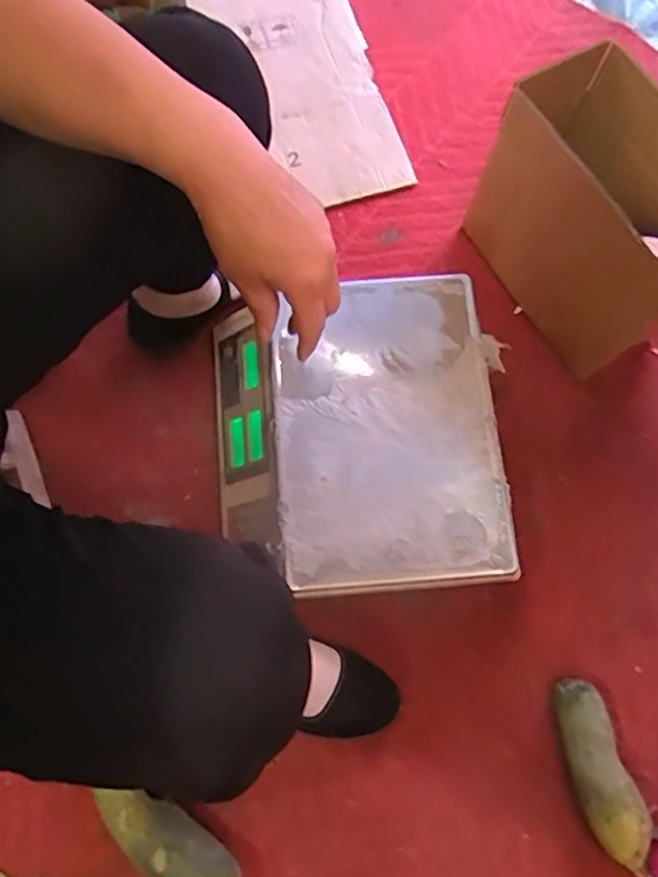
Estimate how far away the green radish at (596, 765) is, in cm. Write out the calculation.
Edges: (561, 679), (644, 876)
Actual span ≈ 21.7 cm
Span in the image = √((644 − 561)² + (876 − 679)²) = 214 px
Focal length ≈ 660 px
Depth = focal length × actual span / span in the image = 660 × 21.7 / 214 = 66.9 cm
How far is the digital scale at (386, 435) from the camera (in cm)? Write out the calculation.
Edges: (362, 280), (362, 593)
Actual span ≈ 34.7 cm
Span in the image = 593 − 280 = 313 px
Depth = focal length × actual span / span in the image = 660 × 34.7 / 313 = 73.2 cm
